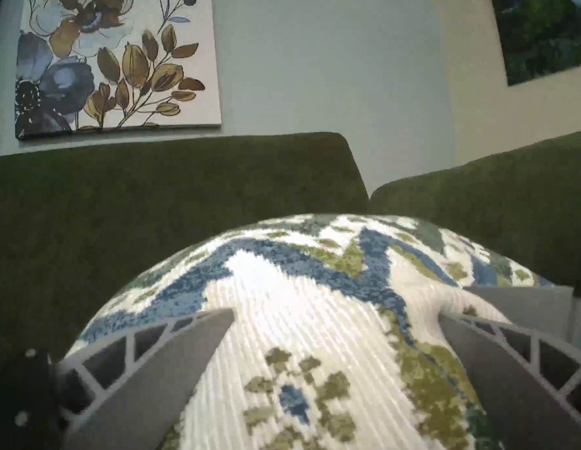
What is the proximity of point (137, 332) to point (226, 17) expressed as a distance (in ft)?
4.144

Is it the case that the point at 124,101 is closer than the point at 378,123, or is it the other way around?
the point at 124,101

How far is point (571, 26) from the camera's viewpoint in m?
0.933

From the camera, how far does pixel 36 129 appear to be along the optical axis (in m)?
0.837

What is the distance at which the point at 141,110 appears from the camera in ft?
3.132

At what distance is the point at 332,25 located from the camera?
1252mm

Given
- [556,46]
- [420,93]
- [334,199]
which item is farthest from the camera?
[420,93]

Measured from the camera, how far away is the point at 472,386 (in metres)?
0.080

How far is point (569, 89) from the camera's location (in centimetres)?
101.3

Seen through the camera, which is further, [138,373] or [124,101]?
[124,101]

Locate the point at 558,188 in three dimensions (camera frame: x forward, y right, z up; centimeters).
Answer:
(35.9, 35.4, 5.0)

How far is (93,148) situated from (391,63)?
1290mm

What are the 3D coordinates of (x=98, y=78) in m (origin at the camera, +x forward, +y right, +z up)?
(0.898, -0.575, 0.429)

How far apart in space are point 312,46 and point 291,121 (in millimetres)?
330

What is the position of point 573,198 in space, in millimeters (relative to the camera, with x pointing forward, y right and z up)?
(338, 359, 35)

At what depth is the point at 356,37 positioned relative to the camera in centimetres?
130.2

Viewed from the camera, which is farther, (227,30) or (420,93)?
(420,93)

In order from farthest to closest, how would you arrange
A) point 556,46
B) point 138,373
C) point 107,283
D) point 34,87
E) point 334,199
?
point 556,46, point 34,87, point 334,199, point 107,283, point 138,373

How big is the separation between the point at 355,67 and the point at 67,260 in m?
1.251

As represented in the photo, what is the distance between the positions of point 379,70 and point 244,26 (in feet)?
2.036

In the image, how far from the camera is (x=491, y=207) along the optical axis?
42.1 centimetres

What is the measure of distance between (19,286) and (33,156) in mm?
260

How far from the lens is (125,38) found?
3.017 ft
